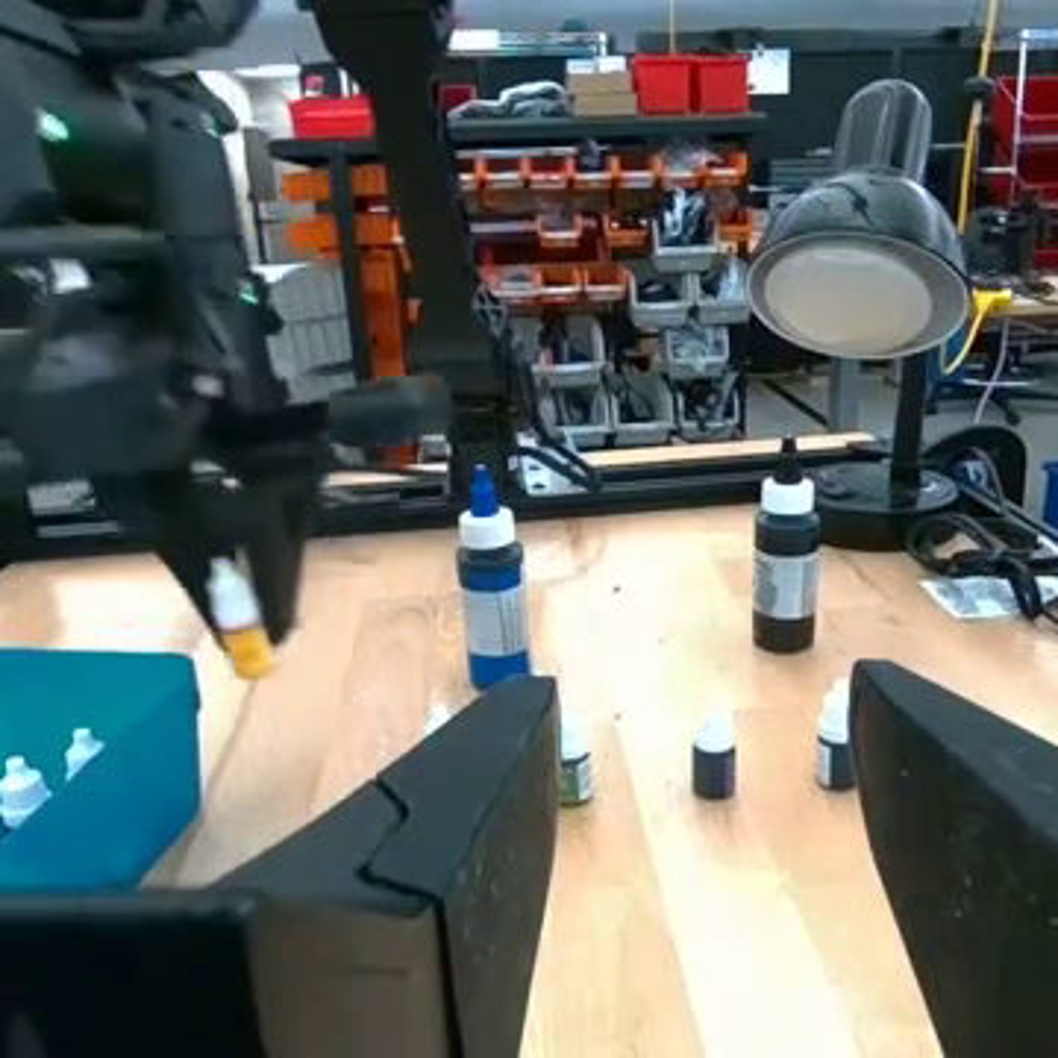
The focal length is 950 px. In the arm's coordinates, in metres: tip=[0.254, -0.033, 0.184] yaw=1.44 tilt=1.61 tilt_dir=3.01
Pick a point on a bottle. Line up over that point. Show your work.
Bottle: pixel (239, 615)
Where the gripper would land: below the image
Error right in the image ~ -0.162 m
Error up in the image ~ 0.241 m
Image right, in the arm's axes = (cos(yaw), sin(yaw)) = (cos(1.44), sin(1.44)) = (0.130, 0.991)
Image up, in the arm's axes = (-sin(yaw), cos(yaw)) = (-0.991, 0.130)
Move = error right * image right + error up * image up = -0.162 * (0.130, 0.991) + 0.241 * (-0.991, 0.130) = (-0.260, -0.129) m
Goal = tip + move = (0.254, -0.033) + (-0.260, -0.129) = (-0.006, -0.162) m
Distance to move = sqrt((-0.260)**2 + (-0.129)**2) = 0.290 m
Lined up before moving (within 0.02 m)? 0.290 >= 0.02, so no
